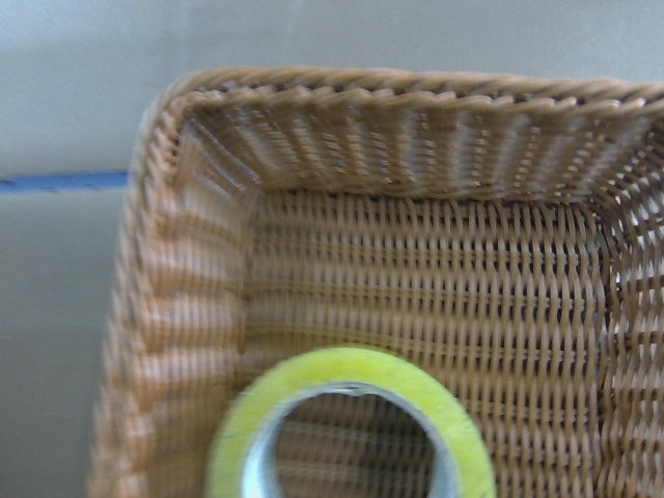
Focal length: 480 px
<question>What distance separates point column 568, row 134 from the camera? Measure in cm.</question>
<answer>It's 19.3 cm away.</answer>
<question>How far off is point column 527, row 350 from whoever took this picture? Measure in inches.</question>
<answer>8.9 in from the camera.</answer>
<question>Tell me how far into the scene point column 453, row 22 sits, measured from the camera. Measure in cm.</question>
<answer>26.2 cm, roughly.</answer>
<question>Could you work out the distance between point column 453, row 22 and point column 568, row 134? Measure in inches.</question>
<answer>Around 4.2 in.</answer>
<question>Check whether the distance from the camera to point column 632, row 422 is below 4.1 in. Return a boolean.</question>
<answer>false</answer>
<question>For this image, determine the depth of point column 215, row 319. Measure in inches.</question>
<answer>Roughly 9.2 in from the viewpoint.</answer>
